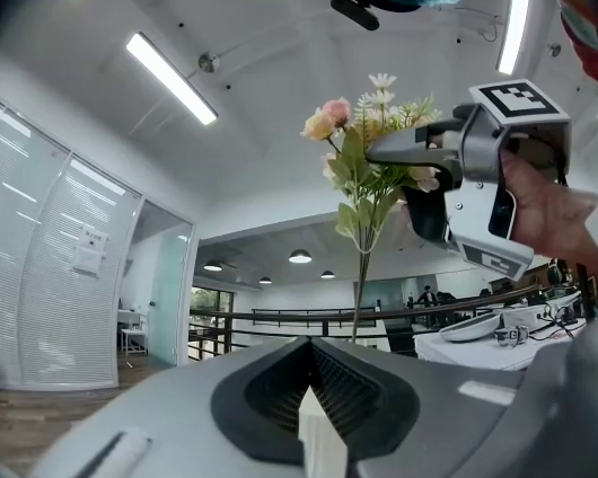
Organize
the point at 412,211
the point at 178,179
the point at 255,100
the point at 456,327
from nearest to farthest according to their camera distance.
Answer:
1. the point at 412,211
2. the point at 456,327
3. the point at 255,100
4. the point at 178,179

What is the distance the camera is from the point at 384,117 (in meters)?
0.175

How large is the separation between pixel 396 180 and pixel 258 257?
24.102 ft

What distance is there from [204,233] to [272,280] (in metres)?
5.337

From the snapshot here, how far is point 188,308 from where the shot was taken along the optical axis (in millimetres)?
2260

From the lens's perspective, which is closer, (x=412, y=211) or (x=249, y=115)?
(x=412, y=211)

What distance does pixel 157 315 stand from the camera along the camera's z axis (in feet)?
7.129

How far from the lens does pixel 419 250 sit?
642.6 centimetres

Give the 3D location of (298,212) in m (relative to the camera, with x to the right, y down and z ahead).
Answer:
(-0.009, -0.351, 2.239)

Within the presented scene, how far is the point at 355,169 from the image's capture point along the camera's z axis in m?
0.198

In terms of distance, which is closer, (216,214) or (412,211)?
(412,211)

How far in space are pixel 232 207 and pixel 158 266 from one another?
163.7 centimetres

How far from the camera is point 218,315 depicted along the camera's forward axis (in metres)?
2.278

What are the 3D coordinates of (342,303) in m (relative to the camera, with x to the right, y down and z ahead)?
(1.842, 2.750, 6.742)

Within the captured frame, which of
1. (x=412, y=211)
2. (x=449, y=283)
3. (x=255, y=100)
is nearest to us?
(x=412, y=211)

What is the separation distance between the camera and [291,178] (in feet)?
8.274

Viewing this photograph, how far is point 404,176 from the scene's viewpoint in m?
0.180

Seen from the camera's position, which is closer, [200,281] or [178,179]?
[178,179]

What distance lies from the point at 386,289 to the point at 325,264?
9.453 feet

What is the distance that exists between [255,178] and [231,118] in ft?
3.377

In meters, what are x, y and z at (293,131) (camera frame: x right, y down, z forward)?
(-0.096, -1.790, 2.611)

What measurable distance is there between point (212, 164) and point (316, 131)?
11.081 feet

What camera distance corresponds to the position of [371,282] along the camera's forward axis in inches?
267.79
